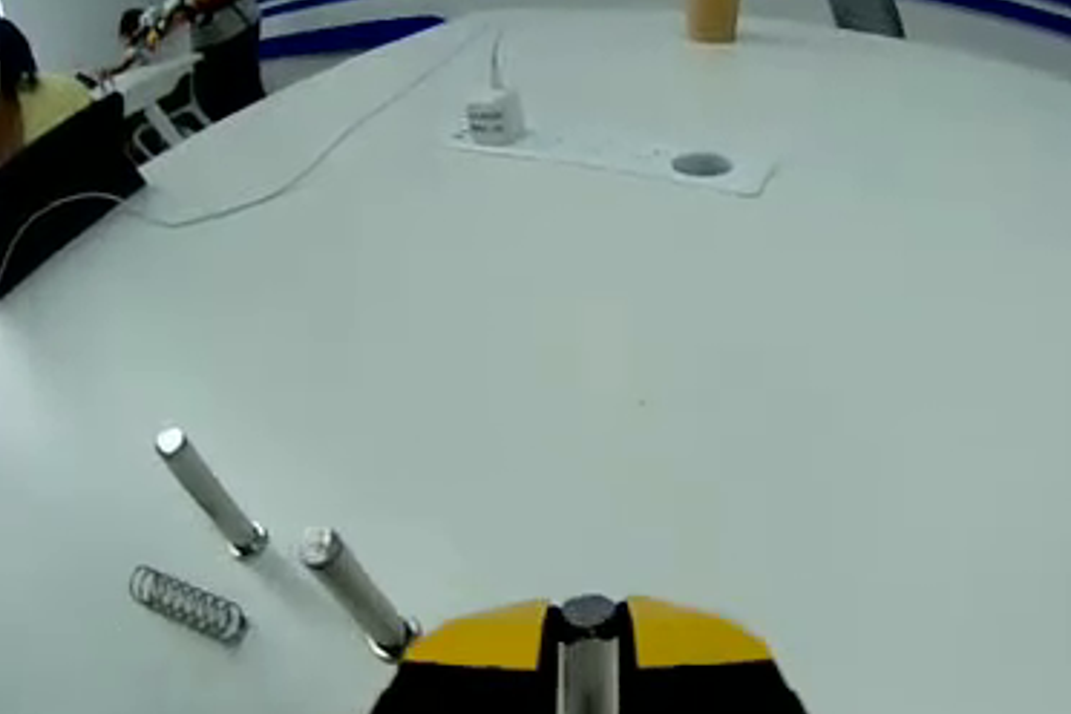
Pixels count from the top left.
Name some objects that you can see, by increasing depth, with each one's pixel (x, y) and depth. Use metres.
metal spring: [214, 617], 0.162 m
white power adapter: [493, 119], 0.446 m

